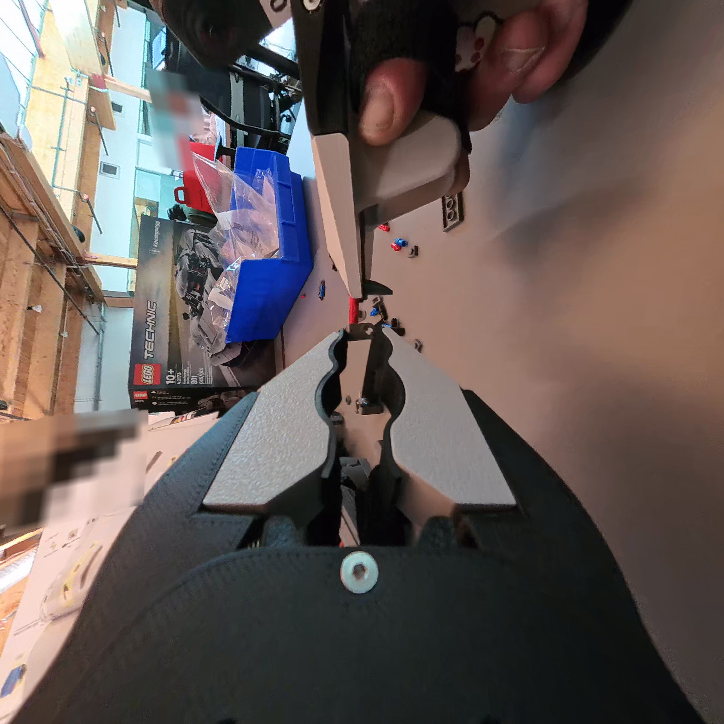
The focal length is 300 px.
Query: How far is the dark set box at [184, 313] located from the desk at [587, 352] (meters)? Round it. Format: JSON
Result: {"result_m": 0.7}
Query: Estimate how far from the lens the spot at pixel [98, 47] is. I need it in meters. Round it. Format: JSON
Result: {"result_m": 4.8}
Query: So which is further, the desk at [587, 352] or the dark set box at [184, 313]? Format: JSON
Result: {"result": "dark set box"}
